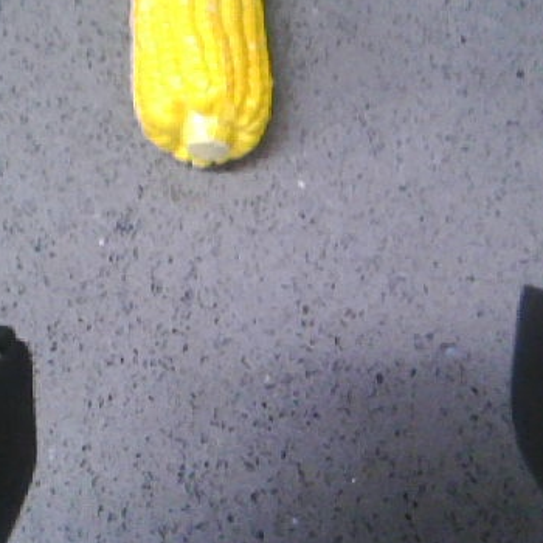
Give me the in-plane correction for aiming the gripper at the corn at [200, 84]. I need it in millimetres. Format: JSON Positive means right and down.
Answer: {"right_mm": -25, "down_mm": -7}
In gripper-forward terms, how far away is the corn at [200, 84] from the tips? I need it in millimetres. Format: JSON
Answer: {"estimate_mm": 151}
